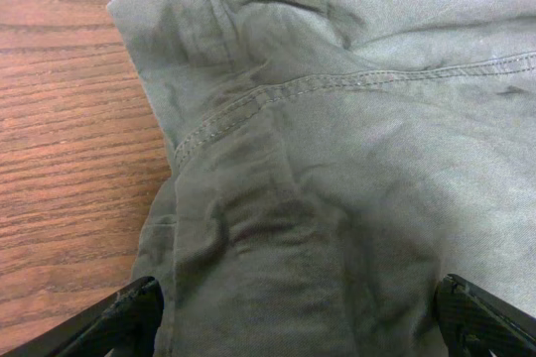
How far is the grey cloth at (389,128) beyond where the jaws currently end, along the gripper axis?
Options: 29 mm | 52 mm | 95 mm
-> 52 mm
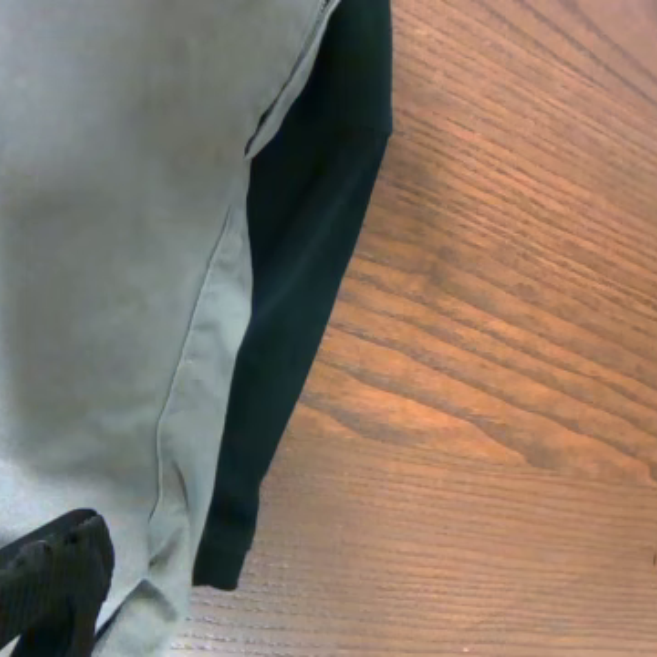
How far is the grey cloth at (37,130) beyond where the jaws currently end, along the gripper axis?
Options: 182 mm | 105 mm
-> 105 mm
